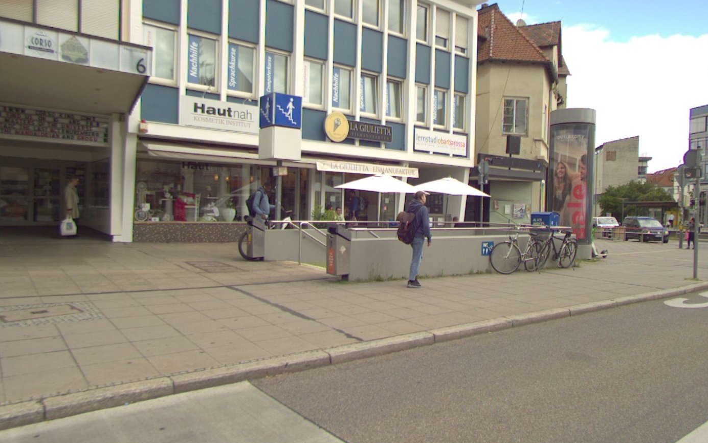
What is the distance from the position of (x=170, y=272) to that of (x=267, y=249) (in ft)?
10.1

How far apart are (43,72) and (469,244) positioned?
9086 mm

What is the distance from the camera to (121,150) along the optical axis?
45.5 ft

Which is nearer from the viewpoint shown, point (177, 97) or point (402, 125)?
point (177, 97)

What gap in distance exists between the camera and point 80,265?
29.0 feet

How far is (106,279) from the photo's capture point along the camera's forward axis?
778 centimetres

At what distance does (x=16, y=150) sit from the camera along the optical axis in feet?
49.0

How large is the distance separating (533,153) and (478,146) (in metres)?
2.73

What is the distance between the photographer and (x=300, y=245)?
40.1 ft

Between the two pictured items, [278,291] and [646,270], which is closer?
[278,291]

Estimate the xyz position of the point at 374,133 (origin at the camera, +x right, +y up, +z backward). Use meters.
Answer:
(0.73, 3.04, -18.22)

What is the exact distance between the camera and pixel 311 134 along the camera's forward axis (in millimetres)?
16975

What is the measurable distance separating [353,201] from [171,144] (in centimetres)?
801

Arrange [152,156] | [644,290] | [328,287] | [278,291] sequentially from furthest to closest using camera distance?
[152,156], [644,290], [328,287], [278,291]

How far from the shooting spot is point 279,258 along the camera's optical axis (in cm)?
1182

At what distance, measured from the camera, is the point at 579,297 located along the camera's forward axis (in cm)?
825

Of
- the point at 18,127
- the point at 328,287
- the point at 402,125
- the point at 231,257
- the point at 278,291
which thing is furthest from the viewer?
the point at 402,125

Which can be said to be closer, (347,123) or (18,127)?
(18,127)

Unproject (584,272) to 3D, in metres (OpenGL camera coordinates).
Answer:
(5.33, -1.14, -11.67)

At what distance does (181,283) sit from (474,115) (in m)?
16.5

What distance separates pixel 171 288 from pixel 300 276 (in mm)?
2411

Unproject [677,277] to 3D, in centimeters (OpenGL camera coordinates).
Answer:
(728, -121, -1135)

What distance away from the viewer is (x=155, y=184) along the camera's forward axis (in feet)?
62.0
